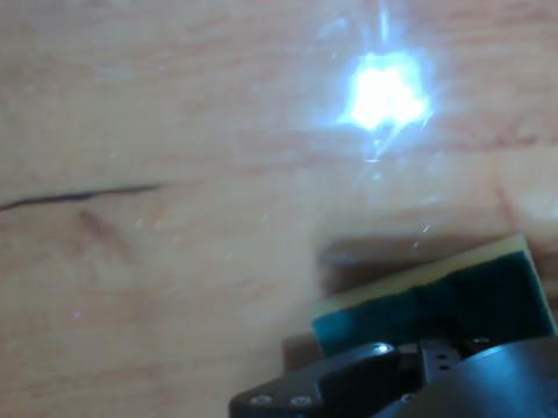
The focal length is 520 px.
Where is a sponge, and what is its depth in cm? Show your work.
Pixel: (469, 296)
Edges: (323, 354), (539, 284)
Size in the image = sqrt((539 - 323)^2 + (354 - 284)^2) = 227 px
Physical size: about 8.7 cm
Distance from the camera = focal length * physical size / size in the image = 520 * 8.7 / 227 = 19.9 cm
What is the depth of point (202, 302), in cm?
23.8
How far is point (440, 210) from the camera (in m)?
0.233
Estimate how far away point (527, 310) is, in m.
0.202
